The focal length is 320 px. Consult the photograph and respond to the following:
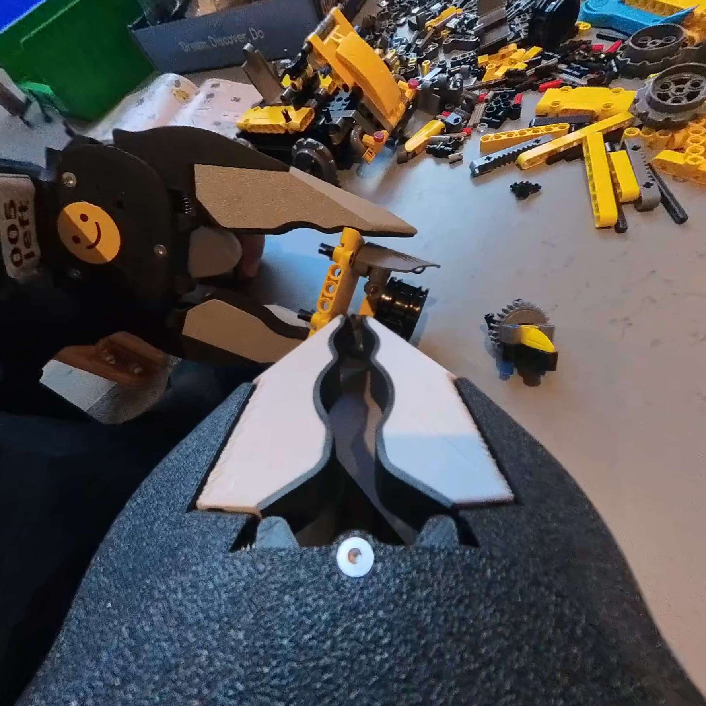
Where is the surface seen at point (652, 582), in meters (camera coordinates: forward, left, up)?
(0.115, -0.109, -0.083)

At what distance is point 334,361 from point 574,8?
1.160ft

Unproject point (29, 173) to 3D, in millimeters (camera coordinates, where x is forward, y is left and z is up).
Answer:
(127, 127, 70)

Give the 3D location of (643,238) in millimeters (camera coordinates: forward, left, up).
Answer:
(171, -158, 62)

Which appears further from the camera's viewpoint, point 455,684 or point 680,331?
point 680,331

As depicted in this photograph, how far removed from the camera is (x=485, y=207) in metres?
0.213

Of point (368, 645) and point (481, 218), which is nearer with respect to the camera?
point (368, 645)

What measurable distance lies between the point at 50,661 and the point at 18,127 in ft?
15.852

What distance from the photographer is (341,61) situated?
22.1 centimetres

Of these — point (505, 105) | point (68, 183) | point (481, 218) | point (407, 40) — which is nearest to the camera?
point (68, 183)

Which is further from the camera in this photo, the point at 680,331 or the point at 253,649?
the point at 680,331

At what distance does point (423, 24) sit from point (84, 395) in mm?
1560

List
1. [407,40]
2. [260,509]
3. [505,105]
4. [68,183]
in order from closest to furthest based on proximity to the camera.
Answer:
[260,509] < [68,183] < [505,105] < [407,40]

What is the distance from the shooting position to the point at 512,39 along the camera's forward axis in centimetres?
28.0

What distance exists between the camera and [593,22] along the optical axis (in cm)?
25.7

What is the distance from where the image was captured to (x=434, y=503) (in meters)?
0.065

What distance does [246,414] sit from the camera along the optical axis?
8.5 centimetres

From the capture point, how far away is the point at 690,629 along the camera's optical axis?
10.7 cm

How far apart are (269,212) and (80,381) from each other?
1610 mm

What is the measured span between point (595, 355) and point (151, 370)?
1.339 metres

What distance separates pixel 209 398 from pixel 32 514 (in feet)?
0.590

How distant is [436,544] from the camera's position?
5.6cm

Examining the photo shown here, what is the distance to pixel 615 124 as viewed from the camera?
0.659ft
